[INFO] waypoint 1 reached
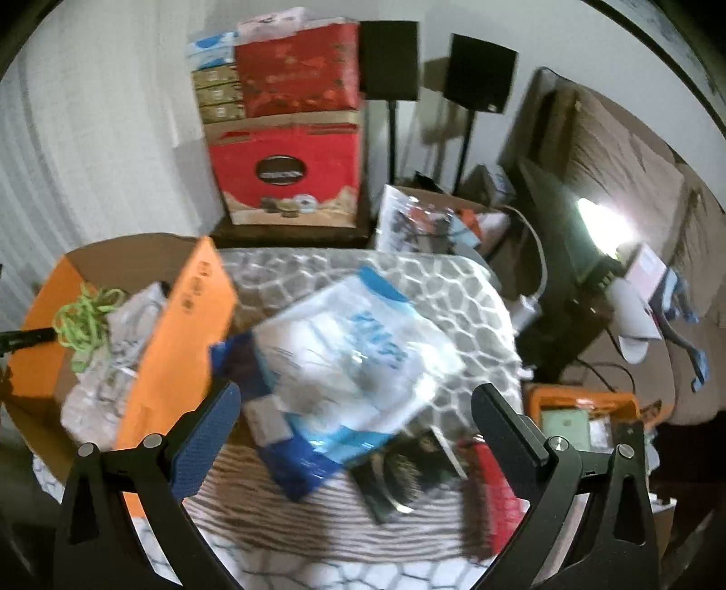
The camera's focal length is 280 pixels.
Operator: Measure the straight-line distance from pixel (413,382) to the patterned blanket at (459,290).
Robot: Roughly 5.3 in
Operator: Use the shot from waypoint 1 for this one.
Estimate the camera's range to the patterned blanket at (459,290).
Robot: Roughly 12.4 in
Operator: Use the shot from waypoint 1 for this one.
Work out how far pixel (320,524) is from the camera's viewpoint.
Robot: Roughly 6.4 in
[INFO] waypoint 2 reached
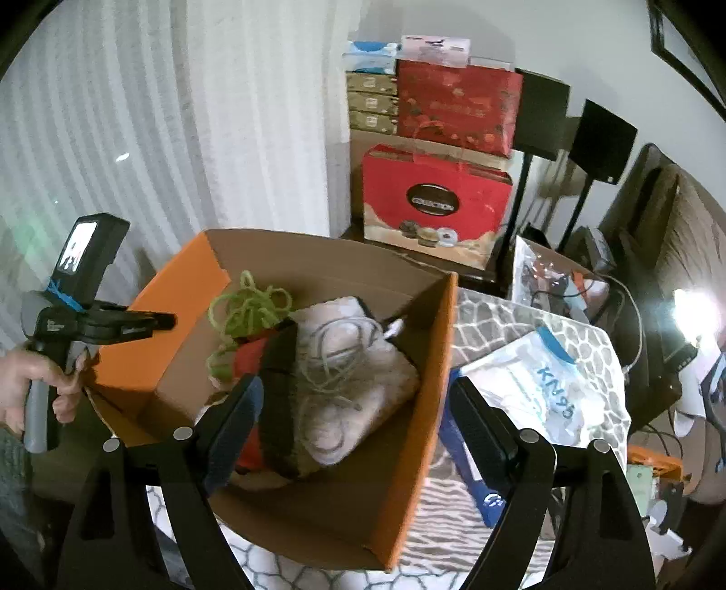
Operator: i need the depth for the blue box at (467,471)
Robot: Roughly 7.9 in
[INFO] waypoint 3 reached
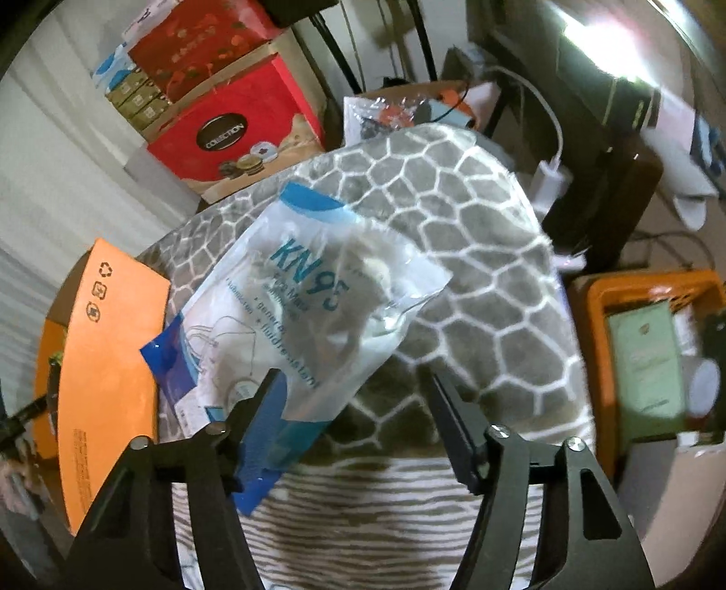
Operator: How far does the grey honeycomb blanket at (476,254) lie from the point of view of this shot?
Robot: Roughly 6.0 in
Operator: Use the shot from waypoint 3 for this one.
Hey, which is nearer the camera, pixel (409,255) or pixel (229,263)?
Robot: Pixel (409,255)
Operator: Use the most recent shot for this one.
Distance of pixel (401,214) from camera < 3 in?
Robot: No
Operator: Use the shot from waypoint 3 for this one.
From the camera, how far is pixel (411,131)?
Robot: Roughly 8.3 in
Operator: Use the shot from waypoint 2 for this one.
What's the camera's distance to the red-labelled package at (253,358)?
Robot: Roughly 7.6 in
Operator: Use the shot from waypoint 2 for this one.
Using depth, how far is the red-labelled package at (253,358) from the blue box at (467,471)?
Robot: Roughly 8.2 in
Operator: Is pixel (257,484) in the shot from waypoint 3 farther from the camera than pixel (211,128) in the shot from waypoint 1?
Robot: No
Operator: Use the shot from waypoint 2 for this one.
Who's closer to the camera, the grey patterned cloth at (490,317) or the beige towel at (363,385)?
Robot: The beige towel
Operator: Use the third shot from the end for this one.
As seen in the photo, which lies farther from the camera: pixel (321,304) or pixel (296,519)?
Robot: Pixel (321,304)
